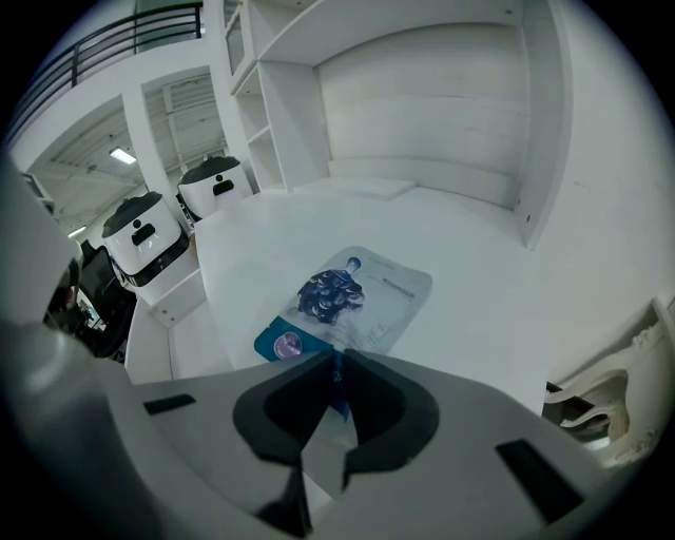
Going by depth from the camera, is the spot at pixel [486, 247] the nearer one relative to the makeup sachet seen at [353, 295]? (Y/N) N
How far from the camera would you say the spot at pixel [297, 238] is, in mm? Approx. 256 millimetres
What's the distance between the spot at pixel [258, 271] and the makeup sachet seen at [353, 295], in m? Approx. 0.136 metres
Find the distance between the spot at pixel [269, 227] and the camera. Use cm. Approx. 31.7 centimetres
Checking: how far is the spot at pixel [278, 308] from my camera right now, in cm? Approx. 15.1 centimetres
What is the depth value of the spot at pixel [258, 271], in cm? Approx. 20.3 centimetres
